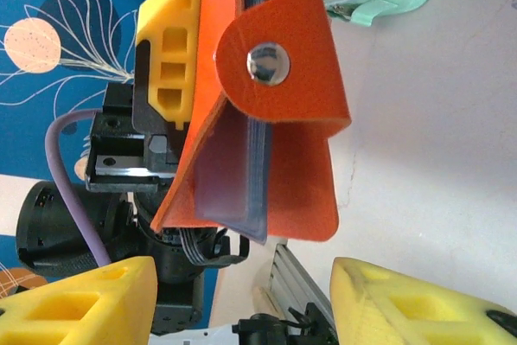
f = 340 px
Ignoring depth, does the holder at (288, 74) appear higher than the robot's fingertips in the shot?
Yes.
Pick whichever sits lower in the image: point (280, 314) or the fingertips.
Point (280, 314).
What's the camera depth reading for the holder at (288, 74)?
8.1 centimeters.
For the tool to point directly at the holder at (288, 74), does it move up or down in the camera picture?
Up.
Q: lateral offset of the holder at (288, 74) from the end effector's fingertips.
Right: 1.0 centimeters.
